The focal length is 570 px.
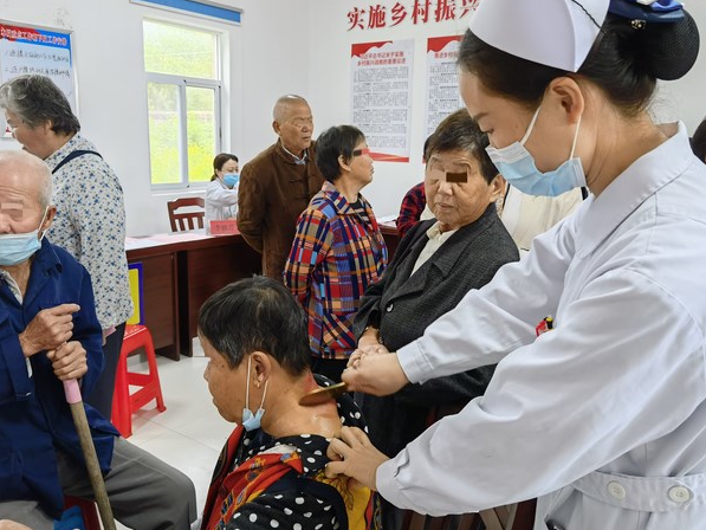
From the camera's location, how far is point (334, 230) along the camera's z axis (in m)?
2.21

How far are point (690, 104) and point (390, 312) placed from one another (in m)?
4.15

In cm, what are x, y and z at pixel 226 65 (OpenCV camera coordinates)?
(-130, -204, 576)

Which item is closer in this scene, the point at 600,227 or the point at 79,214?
the point at 600,227

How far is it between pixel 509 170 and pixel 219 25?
5412 mm

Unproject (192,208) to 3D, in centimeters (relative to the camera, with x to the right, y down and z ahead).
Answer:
(-158, -55, 552)

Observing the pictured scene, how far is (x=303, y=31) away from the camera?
6.46 metres

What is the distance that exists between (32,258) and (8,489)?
58 centimetres

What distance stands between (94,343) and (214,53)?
484 centimetres

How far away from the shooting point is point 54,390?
4.87 ft

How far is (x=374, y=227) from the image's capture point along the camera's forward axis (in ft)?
7.91

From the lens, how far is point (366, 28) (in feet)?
20.0

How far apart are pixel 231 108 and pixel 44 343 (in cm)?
483

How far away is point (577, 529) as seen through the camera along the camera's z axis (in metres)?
0.83

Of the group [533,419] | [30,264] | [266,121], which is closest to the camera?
[533,419]

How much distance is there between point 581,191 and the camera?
7.46ft

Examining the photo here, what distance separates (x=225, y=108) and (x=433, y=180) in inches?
186

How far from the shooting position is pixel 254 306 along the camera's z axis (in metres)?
1.08

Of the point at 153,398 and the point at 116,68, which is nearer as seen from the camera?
the point at 153,398

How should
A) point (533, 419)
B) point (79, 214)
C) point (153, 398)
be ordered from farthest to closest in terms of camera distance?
point (153, 398) → point (79, 214) → point (533, 419)

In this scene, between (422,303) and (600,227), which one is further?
(422,303)

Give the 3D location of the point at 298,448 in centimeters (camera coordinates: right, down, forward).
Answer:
(-9, 32, 97)

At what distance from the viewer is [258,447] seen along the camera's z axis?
112 cm
